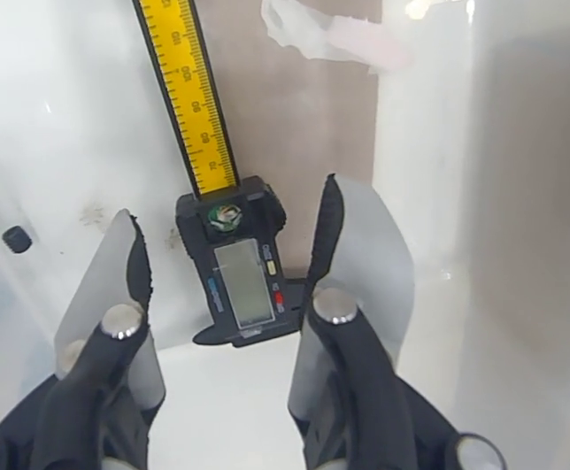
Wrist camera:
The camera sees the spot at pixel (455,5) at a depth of 0.135 meters.
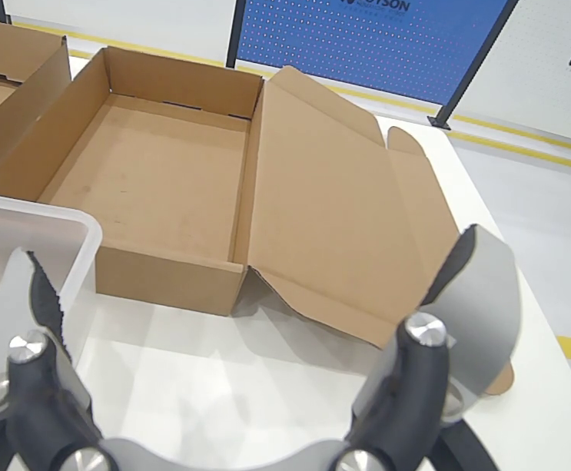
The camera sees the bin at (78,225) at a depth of 0.217 meters.
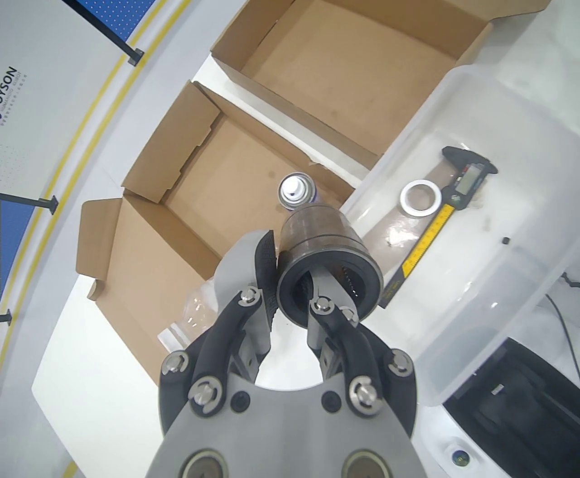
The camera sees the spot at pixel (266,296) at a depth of 0.107 meters.
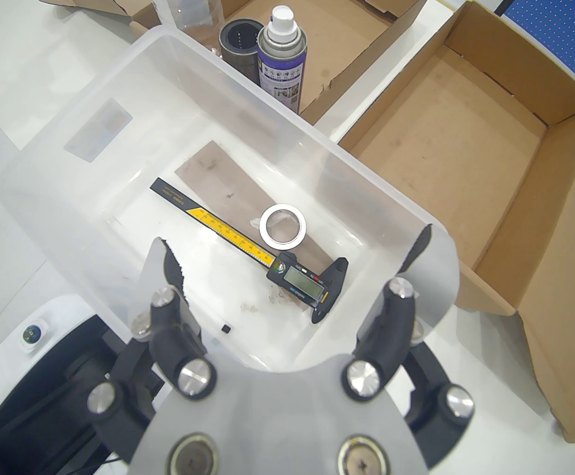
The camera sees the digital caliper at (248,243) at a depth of 0.234 meters.
